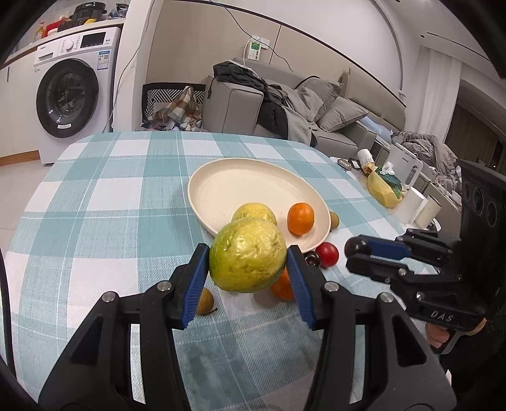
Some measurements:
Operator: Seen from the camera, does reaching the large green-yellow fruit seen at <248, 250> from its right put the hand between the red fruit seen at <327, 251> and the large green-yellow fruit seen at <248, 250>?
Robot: yes
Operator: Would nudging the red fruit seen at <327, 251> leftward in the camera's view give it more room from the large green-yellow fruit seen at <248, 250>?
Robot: no
